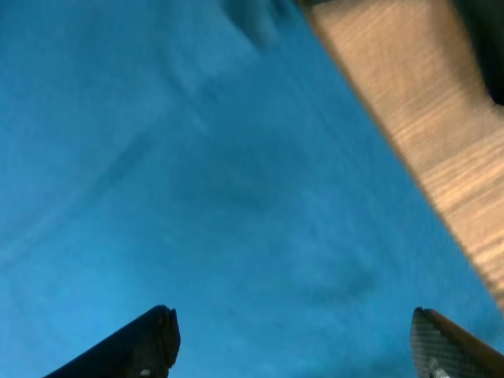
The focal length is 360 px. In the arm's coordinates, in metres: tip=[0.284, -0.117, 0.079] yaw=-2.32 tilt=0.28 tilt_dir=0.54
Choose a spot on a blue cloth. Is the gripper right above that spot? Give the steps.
Blue cloth: pixel (177, 174)
Spot straight below the gripper: (345, 200)
Offset right in the picture ≈ -0.097 m
Offset up in the picture ≈ 0.006 m
Picture right, in the arm's axes = (cos(yaw), sin(yaw)) = (cos(-2.32), sin(-2.32)) = (-0.681, -0.732)
Picture up, in the arm's axes = (-sin(yaw), cos(yaw)) = (0.732, -0.681)
Move = offset right * picture right + offset up * picture up = -0.097 * (-0.681, -0.732) + 0.006 * (0.732, -0.681) = (0.070, 0.067) m
Target = tip + move = (0.284, -0.117) + (0.070, 0.067) = (0.354, -0.050) m
Distance to move = sqrt(0.070^2 + 0.067^2) = 0.097 m
Lined up (within 0.02 m)? 0.097 >= 0.02, so no
